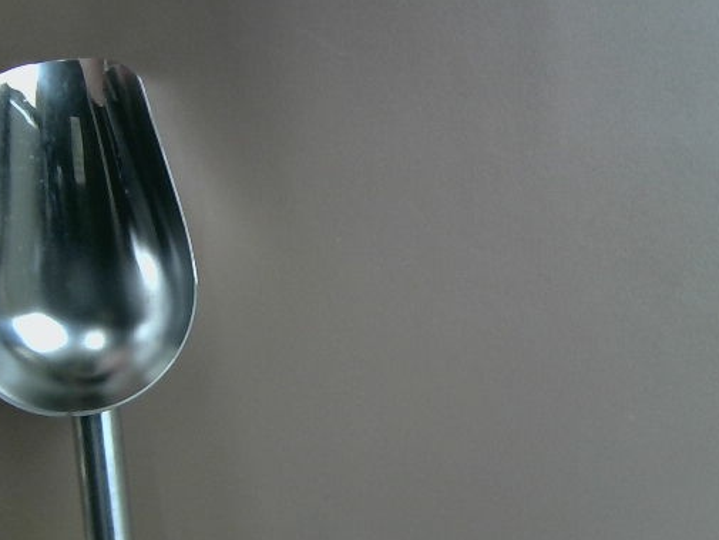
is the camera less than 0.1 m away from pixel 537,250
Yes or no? No
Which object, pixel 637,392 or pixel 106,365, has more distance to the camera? Pixel 637,392
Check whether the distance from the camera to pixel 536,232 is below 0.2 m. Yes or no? No
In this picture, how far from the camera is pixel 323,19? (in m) Approx. 0.288 m
